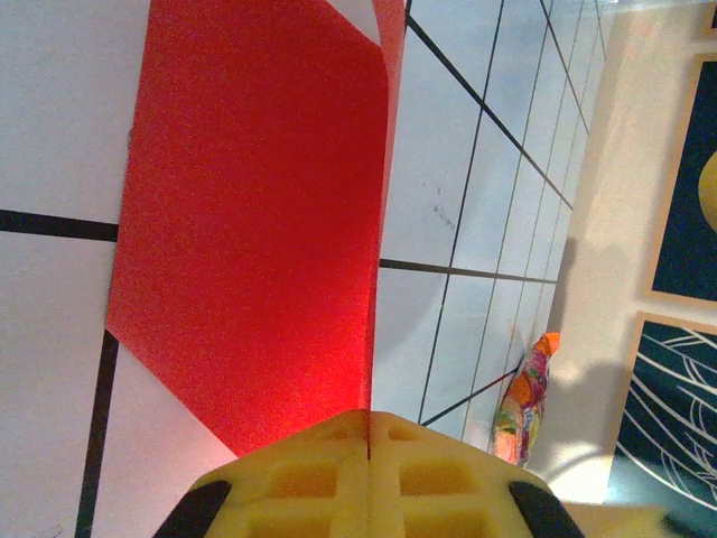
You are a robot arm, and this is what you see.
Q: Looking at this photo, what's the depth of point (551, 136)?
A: 16.5 in.
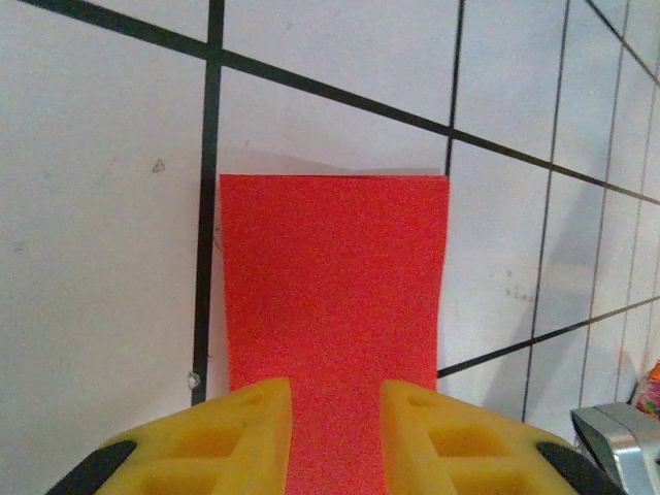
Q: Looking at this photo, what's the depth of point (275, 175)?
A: 4.3 in.
